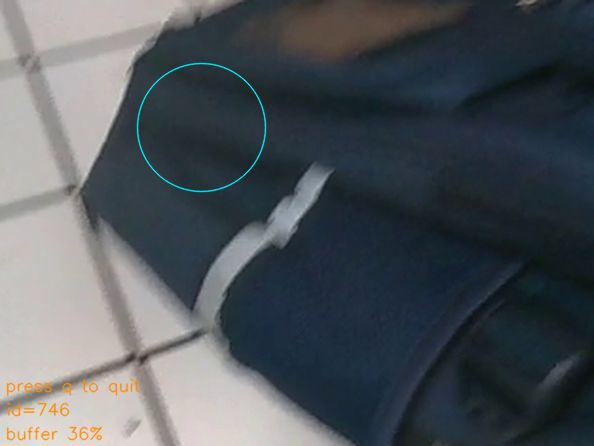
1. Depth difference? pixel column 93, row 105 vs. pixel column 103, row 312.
~8.2 cm
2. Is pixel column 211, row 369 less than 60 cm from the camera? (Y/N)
Y
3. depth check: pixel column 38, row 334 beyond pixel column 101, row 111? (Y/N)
N
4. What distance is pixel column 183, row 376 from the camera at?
~30.4 cm
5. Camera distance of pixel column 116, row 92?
~41.4 cm
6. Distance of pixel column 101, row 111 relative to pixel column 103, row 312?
~12.5 cm
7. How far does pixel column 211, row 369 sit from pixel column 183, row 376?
~1.2 cm
